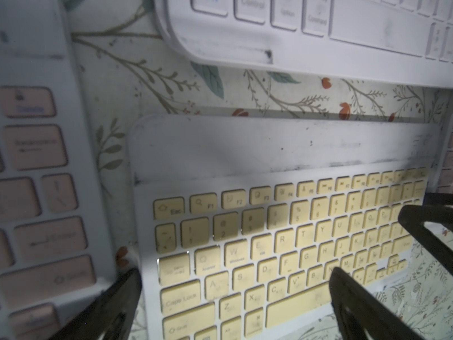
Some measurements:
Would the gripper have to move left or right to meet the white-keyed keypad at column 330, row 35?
right
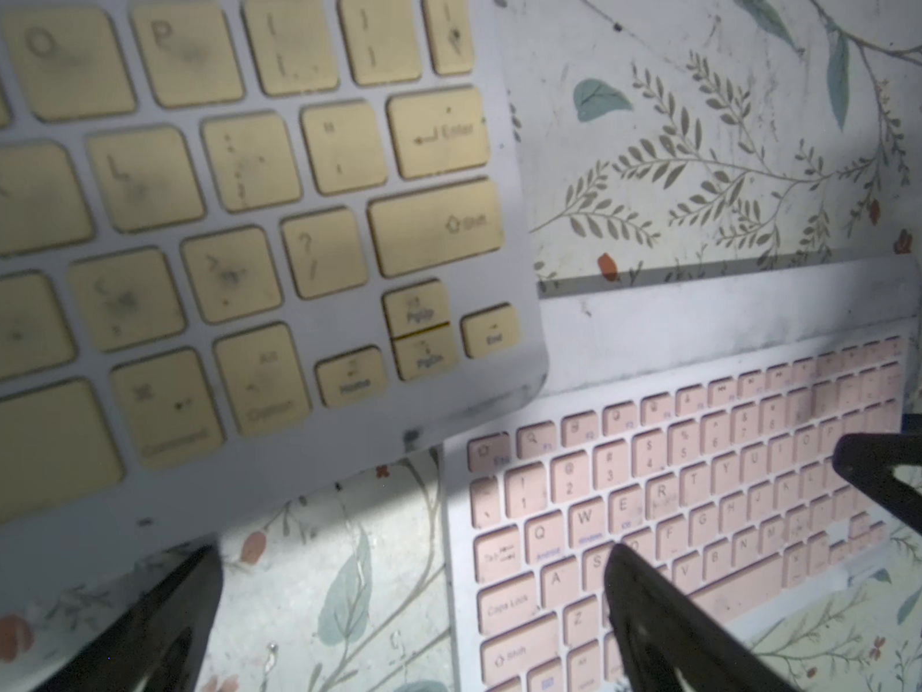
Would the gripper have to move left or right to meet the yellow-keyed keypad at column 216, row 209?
left
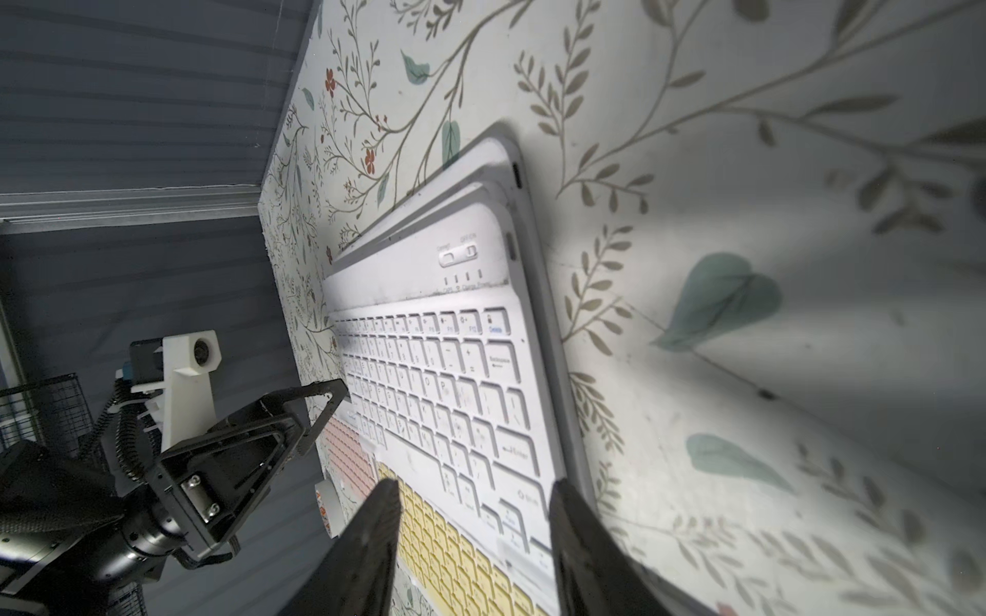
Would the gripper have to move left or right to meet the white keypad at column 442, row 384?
left
